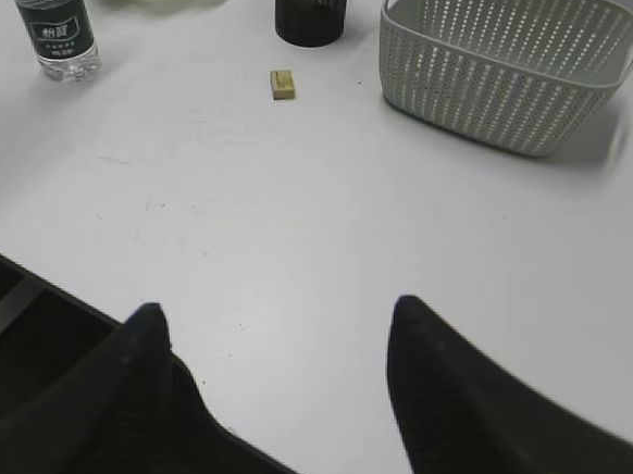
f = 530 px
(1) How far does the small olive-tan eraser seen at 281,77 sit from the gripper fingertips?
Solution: 44.1 centimetres.
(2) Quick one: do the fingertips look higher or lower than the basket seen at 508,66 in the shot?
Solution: Lower.
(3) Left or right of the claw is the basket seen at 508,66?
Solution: Right.
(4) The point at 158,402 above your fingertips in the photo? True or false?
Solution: False.
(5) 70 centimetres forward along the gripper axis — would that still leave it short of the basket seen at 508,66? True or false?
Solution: False.
